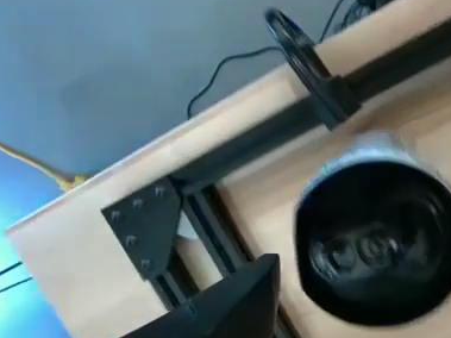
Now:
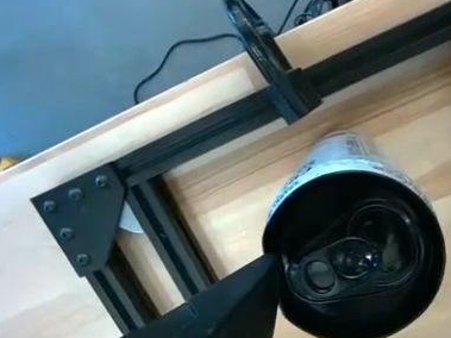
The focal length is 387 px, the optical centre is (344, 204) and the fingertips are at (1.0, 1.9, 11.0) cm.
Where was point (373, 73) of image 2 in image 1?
[410, 75]
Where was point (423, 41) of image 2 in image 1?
out of view
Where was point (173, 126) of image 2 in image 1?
[221, 140]
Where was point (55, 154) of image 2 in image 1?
[119, 169]
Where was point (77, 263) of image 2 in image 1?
[142, 268]
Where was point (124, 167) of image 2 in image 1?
[180, 178]
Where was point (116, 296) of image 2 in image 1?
[175, 299]
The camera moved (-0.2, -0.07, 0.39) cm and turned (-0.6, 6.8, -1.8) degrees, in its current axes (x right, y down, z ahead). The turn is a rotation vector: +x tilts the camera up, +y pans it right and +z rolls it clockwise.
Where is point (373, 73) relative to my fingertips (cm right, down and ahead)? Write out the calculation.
Same point in image 1: (410, 75)
Lens distortion: small
With the camera's turn undone = (410, 75) rotated by (0.6, -6.8, 1.8) degrees = (368, 74)
Disparity in x = 368 - 373 = -5 px, too small to triangulate
Depth by eye ≈ 22.8 cm
Right of the camera = (x - centre x) * depth / focal length = (373 - 344) * 22.8 / 387 = 1.7 cm
Down from the camera = (y - centre y) * depth / focal length = (73 - 204) * 22.8 / 387 = -7.7 cm
Offset = (right, down, depth) - fingertips = (1.7, -7.7, 22.8) - (1.0, 1.9, 11.0) = (0.7, -9.6, 11.8) cm
Would closing now pinch that exact spot? no
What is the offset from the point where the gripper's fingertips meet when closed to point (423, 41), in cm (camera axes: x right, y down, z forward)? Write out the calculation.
Same point in image 1: out of view, so can't triangulate
Depth by eye ≈ 22.0 cm
Right of the camera = (x - centre x) * depth / focal length = (423 - 344) * 22.0 / 387 = 4.5 cm
Down from the camera = (y - centre y) * depth / focal length = (41 - 204) * 22.0 / 387 = -9.3 cm
Offset = (right, down, depth) - fingertips = (4.5, -9.3, 22.0) - (1.0, 1.9, 11.0) = (3.5, -11.2, 11.0) cm
Would closing now pinch that exact spot? no
